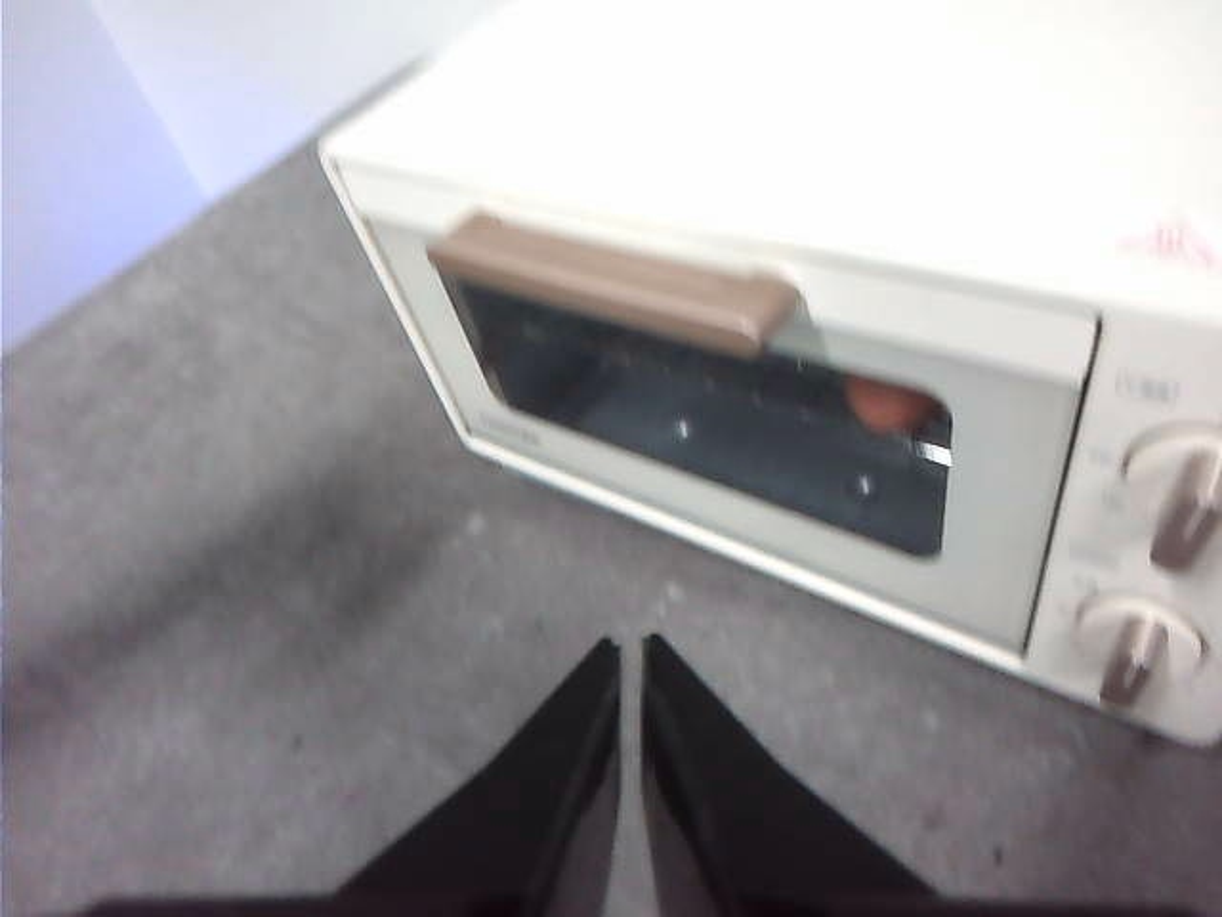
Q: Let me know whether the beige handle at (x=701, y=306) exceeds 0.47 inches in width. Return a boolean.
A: True
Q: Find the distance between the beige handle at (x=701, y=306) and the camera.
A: 10.1 inches
